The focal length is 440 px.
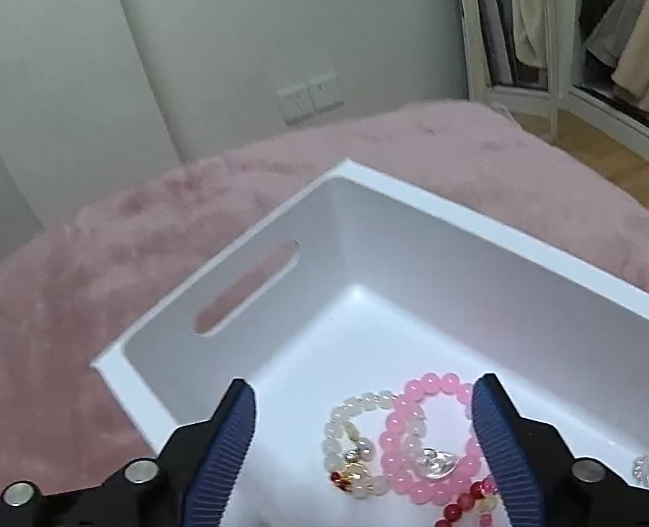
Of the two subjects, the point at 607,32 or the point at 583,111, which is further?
the point at 583,111

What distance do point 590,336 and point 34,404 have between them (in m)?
0.38

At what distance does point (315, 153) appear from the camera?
0.44 m

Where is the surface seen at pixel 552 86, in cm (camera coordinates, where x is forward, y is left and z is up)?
(141.4, -84.3, 67.6)

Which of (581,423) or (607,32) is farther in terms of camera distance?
(607,32)

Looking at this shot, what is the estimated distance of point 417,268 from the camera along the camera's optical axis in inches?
9.99

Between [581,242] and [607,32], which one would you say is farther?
[607,32]

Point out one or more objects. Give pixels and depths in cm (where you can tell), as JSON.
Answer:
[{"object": "pink bead bracelet", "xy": [406, 462]}, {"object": "white bead bracelet", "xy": [345, 430]}, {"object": "white box", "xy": [536, 282], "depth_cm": 18.9}]

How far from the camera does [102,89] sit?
0.79 meters

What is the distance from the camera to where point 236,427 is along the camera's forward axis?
0.329 ft

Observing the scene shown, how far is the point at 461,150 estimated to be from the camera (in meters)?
0.39

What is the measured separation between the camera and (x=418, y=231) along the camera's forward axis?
23.1cm

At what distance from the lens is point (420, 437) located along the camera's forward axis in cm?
23.1

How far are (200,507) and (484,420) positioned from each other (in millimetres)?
71

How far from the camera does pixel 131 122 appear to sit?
2.840ft

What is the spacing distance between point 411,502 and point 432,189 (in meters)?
0.24

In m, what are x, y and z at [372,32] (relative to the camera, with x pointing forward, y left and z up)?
(1.084, -0.121, 0.631)

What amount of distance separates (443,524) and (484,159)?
30.1 cm
